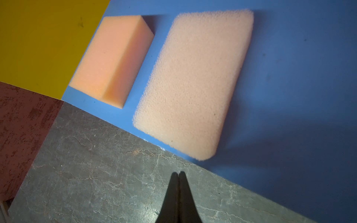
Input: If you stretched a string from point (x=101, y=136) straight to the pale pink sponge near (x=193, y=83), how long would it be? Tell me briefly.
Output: Looks like 355 mm.
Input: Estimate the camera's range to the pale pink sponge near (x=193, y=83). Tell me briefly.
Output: Estimated at 95 mm.
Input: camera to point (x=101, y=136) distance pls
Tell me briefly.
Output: It's about 355 mm away.
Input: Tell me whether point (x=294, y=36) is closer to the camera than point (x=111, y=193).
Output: yes
